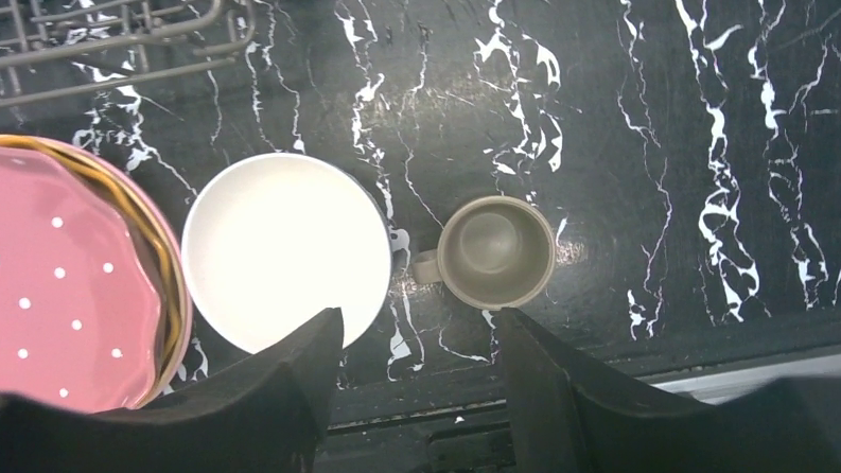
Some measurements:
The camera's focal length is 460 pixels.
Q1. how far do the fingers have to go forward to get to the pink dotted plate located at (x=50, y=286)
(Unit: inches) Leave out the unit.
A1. 3.4

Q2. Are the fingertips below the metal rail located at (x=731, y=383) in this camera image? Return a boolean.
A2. False

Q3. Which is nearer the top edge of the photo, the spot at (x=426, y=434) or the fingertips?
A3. The fingertips

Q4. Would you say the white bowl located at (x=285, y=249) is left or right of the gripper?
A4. left

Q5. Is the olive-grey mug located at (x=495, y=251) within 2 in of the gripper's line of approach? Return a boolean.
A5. False

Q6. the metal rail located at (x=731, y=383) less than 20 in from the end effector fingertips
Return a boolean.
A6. True

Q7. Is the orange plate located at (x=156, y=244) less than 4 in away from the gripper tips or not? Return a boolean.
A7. False

